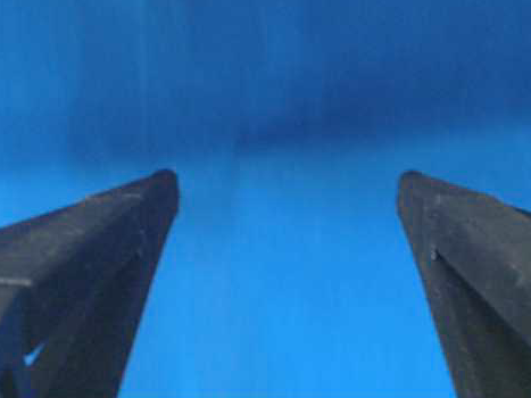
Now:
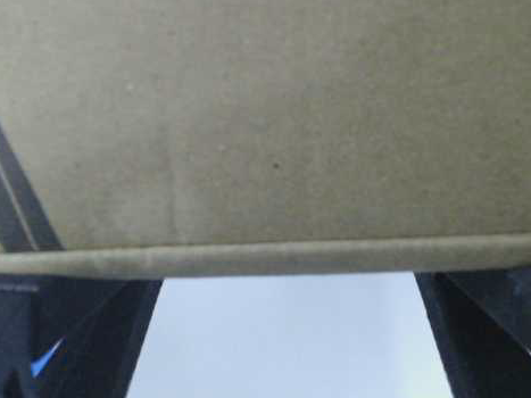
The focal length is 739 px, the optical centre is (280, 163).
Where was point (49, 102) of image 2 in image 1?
out of view
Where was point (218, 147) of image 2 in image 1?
out of view
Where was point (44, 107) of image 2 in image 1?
out of view
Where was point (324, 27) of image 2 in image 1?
out of view
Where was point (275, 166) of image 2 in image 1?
out of view
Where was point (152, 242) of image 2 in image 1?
out of view
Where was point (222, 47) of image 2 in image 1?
out of view
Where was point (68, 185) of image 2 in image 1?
out of view
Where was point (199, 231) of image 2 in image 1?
out of view
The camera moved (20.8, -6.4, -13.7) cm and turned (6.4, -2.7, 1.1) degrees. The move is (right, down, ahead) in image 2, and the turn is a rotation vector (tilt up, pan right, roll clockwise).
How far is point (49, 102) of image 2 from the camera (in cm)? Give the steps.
In image 1: out of view, so can't triangulate
Estimated depth ≈ 9.3 cm
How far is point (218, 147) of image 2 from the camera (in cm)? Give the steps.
In image 1: out of view, so can't triangulate
Estimated depth ≈ 9.4 cm
